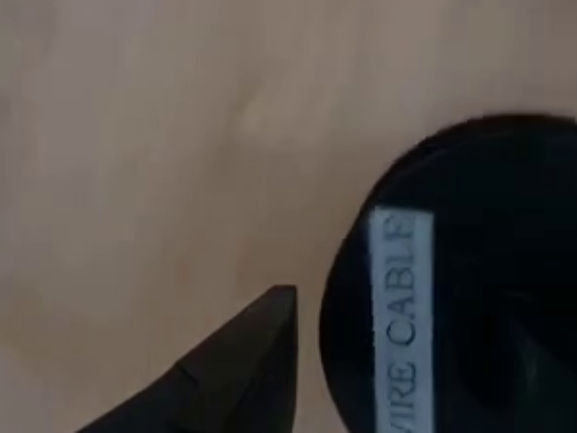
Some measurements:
Compared with point (91, 195), is the round black puck @ (543, 316) closer to the camera? Yes or no?
Yes.
Which is more close to camera, point (401, 374) or point (254, 2)?
Point (401, 374).
Calculate the distance from point (401, 374) to the round black puck @ (543, 316).
2.7 cm.
How far does point (445, 81) lie from the point of view of this shot?
13.1 cm.
distance point (254, 2) and point (445, 81)
4.5 cm.
